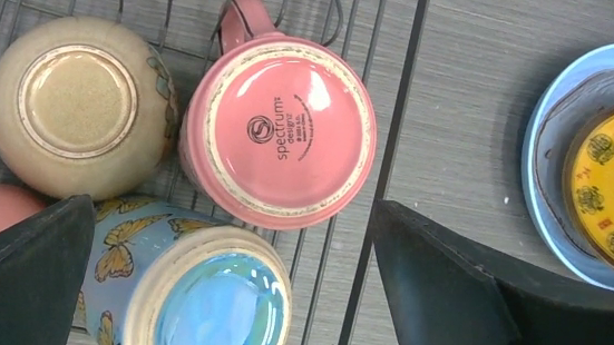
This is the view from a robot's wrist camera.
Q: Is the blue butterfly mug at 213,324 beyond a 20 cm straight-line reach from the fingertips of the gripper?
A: No
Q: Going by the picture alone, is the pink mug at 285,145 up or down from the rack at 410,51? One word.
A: down
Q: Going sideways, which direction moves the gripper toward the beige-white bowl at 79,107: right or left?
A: left
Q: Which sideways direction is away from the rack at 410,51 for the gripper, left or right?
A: left
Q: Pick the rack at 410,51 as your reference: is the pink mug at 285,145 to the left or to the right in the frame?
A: left
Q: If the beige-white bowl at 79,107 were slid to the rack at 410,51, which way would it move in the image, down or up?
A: up
